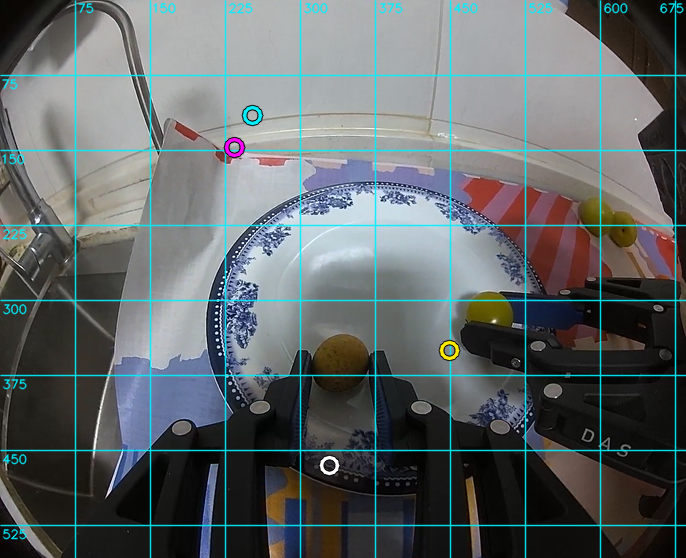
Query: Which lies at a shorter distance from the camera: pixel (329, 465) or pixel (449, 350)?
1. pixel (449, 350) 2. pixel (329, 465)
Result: 2
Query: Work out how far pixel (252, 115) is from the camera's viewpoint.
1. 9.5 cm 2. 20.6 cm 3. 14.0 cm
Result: 2
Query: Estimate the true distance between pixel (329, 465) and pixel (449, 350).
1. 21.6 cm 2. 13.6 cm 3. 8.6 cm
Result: 3
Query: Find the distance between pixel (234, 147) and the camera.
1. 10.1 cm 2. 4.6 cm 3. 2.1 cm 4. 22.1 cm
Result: 4
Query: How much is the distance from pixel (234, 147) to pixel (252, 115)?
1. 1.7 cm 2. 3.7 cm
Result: 2
